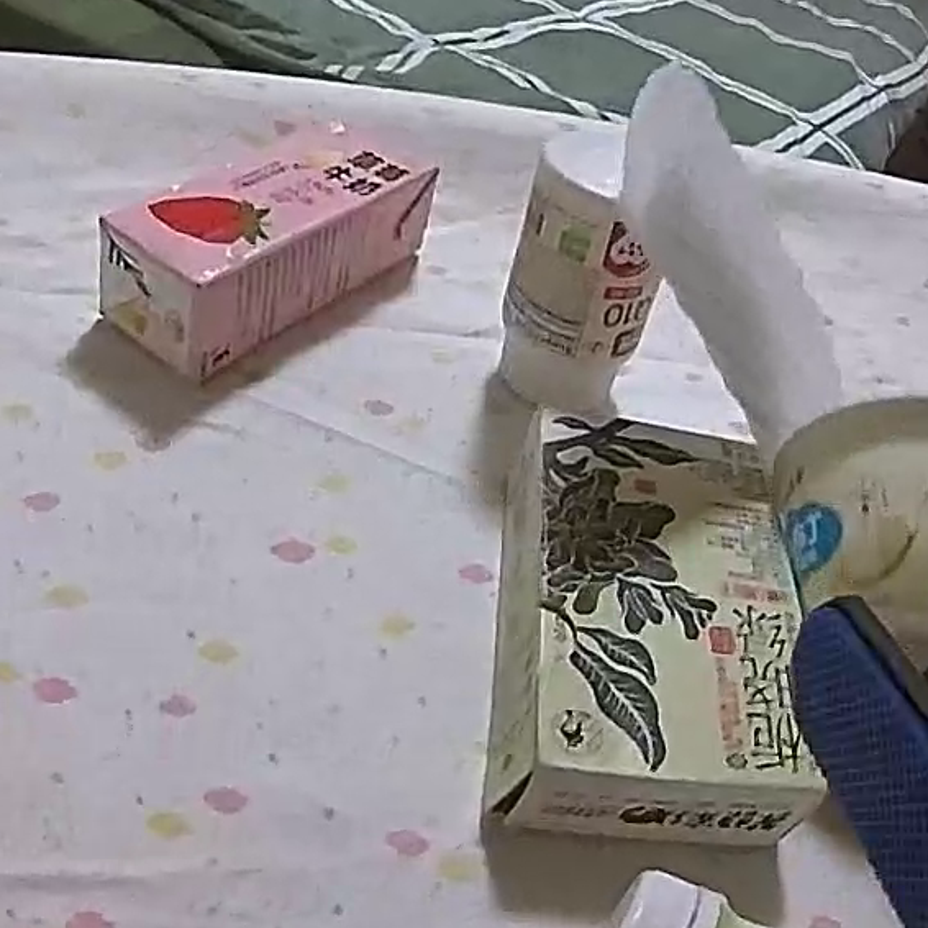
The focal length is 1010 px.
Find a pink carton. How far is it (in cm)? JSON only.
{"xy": [238, 254], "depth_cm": 30.4}
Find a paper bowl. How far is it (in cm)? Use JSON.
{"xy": [922, 514], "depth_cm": 21.3}
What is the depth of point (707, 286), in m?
0.244
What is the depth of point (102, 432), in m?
0.292
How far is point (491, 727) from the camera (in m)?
0.234
